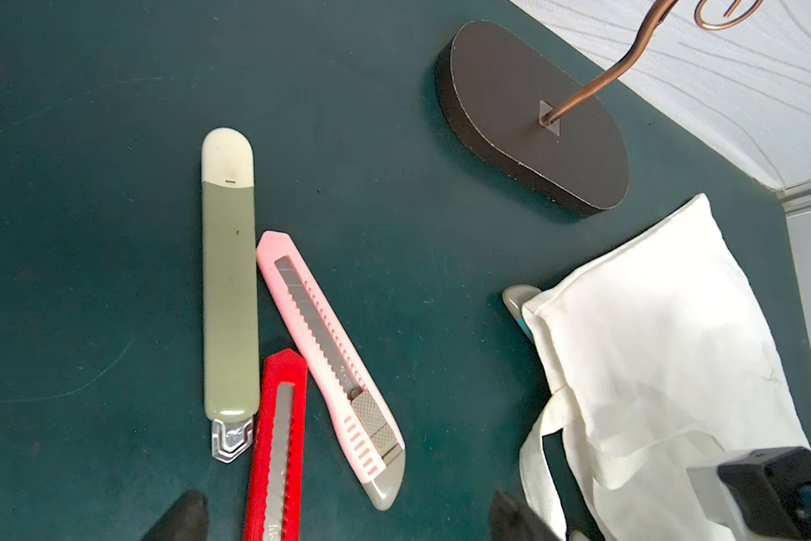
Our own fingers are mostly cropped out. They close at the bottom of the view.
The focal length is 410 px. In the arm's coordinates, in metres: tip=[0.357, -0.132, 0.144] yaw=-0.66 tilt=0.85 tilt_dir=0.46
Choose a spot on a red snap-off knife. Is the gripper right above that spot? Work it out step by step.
Red snap-off knife: pixel (276, 483)
Spot straight below the gripper: (234, 463)
Gap right in the picture ~ 0.020 m
Gap up in the picture ~ -0.009 m
Picture right, in the arm's axes = (cos(yaw), sin(yaw)) = (cos(-0.66), sin(-0.66)) = (0.790, -0.613)
Picture up, in the arm's axes = (-sin(yaw), cos(yaw)) = (0.613, 0.790)
Move = gap right * picture right + gap up * picture up = 0.020 * (0.790, -0.613) + (-0.009) * (0.613, 0.790) = (0.010, -0.019) m
New position = tip + move = (0.357, -0.132) + (0.010, -0.019) = (0.367, -0.151) m
Length of the move = sqrt(0.010**2 + (-0.019)**2) = 0.021 m
Lined up (within 0.02 m)? 0.021 >= 0.02, so no
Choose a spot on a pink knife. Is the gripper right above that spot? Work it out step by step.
Pink knife: pixel (327, 349)
Spot straight below the gripper: (234, 463)
Gap right in the picture ~ 0.046 m
Gap up in the picture ~ 0.055 m
Picture right, in the arm's axes = (cos(yaw), sin(yaw)) = (cos(-0.66), sin(-0.66)) = (0.790, -0.613)
Picture up, in the arm's axes = (-sin(yaw), cos(yaw)) = (0.613, 0.790)
Move = gap right * picture right + gap up * picture up = 0.046 * (0.790, -0.613) + 0.055 * (0.613, 0.790) = (0.070, 0.015) m
New position = tip + move = (0.357, -0.132) + (0.070, 0.015) = (0.427, -0.117) m
Length of the move = sqrt(0.070**2 + 0.015**2) = 0.072 m
Lined up (within 0.02 m)? 0.072 >= 0.02, so no
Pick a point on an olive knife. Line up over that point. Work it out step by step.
Olive knife: pixel (230, 297)
Spot straight below the gripper: (234, 463)
Gap right in the picture ~ -0.010 m
Gap up in the picture ~ 0.077 m
Picture right, in the arm's axes = (cos(yaw), sin(yaw)) = (cos(-0.66), sin(-0.66)) = (0.790, -0.613)
Picture up, in the arm's axes = (-sin(yaw), cos(yaw)) = (0.613, 0.790)
Move = gap right * picture right + gap up * picture up = -0.010 * (0.790, -0.613) + 0.077 * (0.613, 0.790) = (0.039, 0.067) m
New position = tip + move = (0.357, -0.132) + (0.039, 0.067) = (0.396, -0.065) m
Length of the move = sqrt(0.039**2 + 0.067**2) = 0.078 m
Lined up before the move (within 0.02 m)? 0.078 >= 0.02, so no
